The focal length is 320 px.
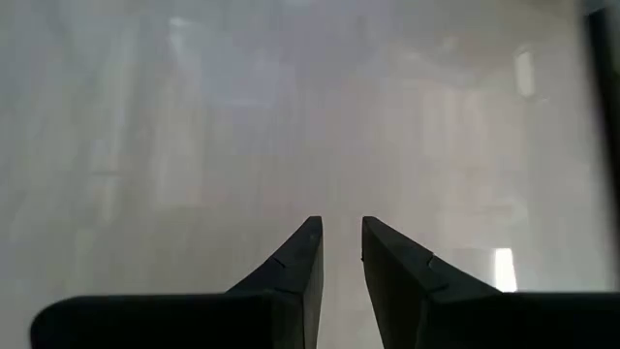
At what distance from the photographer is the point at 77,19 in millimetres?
158

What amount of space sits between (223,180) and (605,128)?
0.411 meters

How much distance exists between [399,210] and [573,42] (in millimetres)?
328

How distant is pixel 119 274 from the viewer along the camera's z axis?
14.6 centimetres

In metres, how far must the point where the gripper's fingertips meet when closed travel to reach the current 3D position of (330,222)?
0.087

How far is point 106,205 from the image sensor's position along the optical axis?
0.149 m

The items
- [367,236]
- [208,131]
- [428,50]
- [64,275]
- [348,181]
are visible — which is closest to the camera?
[367,236]

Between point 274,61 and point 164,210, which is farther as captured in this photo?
point 274,61

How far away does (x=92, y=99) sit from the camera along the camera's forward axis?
15.4 centimetres

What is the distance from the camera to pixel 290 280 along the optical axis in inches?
2.49

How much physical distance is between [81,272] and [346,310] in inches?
5.45

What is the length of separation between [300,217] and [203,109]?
0.272 ft

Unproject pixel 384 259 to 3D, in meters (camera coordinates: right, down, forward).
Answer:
(0.018, 0.022, 0.082)

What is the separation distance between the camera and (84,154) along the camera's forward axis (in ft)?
0.489

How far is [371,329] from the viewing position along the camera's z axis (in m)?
0.194

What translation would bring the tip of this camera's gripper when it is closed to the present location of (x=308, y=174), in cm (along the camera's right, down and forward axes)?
(-1.4, -1.9, 8.6)

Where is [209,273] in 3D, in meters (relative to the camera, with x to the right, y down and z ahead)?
(-0.054, 0.051, 0.162)

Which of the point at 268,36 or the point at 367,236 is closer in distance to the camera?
the point at 367,236

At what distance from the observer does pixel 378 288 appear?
0.087 metres

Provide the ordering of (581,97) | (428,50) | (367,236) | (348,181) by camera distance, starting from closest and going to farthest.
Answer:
(367,236)
(348,181)
(428,50)
(581,97)

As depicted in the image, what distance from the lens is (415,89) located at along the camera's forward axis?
0.803ft

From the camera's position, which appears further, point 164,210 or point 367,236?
point 164,210

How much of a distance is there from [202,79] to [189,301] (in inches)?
6.55

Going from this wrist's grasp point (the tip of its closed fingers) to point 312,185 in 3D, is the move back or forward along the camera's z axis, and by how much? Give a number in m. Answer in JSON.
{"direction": "forward", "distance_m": 0.085}

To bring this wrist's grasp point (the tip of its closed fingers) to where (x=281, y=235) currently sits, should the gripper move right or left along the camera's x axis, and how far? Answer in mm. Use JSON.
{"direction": "left", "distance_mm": 29}

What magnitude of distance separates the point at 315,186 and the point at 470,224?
0.436 ft

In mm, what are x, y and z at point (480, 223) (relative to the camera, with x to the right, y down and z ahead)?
(131, 38, 248)
